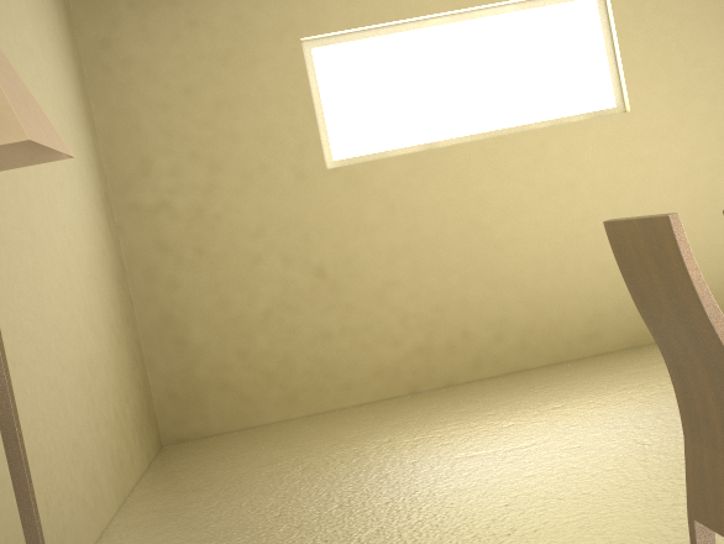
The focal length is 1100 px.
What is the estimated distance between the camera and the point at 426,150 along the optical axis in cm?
716

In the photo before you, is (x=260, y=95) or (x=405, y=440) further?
(x=260, y=95)

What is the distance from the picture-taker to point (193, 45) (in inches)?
275

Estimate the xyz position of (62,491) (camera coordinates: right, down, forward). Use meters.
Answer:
(-1.18, 0.87, 4.37)

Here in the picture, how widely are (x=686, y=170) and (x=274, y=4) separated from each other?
9.46 feet

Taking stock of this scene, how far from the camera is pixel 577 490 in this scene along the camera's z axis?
4026 millimetres

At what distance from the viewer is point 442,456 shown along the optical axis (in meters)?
5.06

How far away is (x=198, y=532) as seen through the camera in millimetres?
4575

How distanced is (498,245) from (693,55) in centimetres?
180

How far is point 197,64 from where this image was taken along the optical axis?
6.98 metres

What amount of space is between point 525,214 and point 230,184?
191 cm

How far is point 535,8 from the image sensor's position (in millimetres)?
7184

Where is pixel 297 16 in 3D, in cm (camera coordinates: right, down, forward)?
(-41, -162, 701)

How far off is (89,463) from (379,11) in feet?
11.6

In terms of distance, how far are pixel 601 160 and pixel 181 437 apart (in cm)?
326

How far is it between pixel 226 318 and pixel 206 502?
2071 millimetres

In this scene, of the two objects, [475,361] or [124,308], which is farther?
[475,361]

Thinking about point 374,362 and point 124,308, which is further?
point 374,362

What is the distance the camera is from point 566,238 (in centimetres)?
713

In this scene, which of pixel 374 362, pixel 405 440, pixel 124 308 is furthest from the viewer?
pixel 374 362

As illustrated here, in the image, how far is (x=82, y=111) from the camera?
6581 millimetres

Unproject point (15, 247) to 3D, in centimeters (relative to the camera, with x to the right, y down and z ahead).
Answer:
(-138, -10, 442)

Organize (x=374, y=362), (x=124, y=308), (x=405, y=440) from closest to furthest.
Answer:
(x=405, y=440) → (x=124, y=308) → (x=374, y=362)
